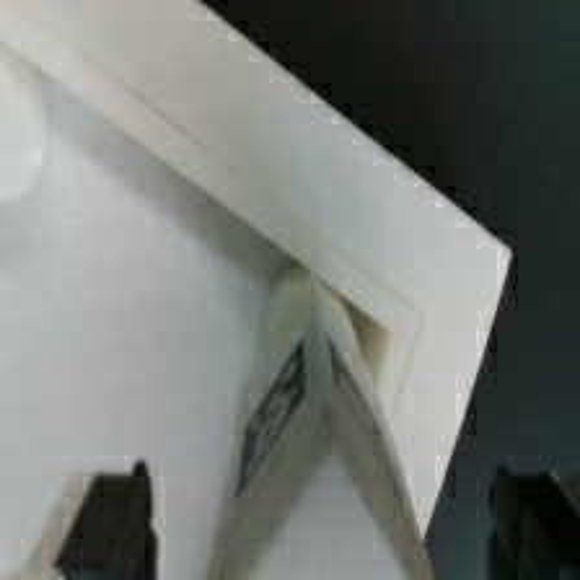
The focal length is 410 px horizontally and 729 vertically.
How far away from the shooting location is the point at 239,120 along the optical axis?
0.116 meters

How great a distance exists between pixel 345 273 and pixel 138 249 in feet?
0.249

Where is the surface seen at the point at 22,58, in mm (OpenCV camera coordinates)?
(-89, -42, 133)

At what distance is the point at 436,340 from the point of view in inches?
4.94

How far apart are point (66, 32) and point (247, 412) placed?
0.077m

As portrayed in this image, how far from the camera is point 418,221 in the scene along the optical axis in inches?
4.75

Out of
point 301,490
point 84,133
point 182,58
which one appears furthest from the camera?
point 84,133

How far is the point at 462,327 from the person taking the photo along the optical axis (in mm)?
125

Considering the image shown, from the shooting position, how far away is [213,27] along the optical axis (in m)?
0.113

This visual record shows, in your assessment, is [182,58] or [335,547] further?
[182,58]

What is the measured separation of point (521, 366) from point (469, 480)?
1.25 inches

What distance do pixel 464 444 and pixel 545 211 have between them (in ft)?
0.186

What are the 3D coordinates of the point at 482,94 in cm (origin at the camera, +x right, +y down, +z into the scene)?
(6.6, -3.7, 14.3)

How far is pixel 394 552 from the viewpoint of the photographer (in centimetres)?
6.1

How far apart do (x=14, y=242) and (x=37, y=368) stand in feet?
0.090

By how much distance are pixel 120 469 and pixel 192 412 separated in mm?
31

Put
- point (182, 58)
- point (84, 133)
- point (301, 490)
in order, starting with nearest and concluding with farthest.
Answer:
point (301, 490) → point (182, 58) → point (84, 133)

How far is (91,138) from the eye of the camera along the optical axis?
0.467 ft

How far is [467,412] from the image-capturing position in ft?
0.521

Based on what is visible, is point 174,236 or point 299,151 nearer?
point 299,151

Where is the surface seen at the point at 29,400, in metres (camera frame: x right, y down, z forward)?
(-0.100, 0.024, 0.155)

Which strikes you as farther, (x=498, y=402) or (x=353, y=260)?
(x=498, y=402)

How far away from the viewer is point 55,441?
6.18 inches
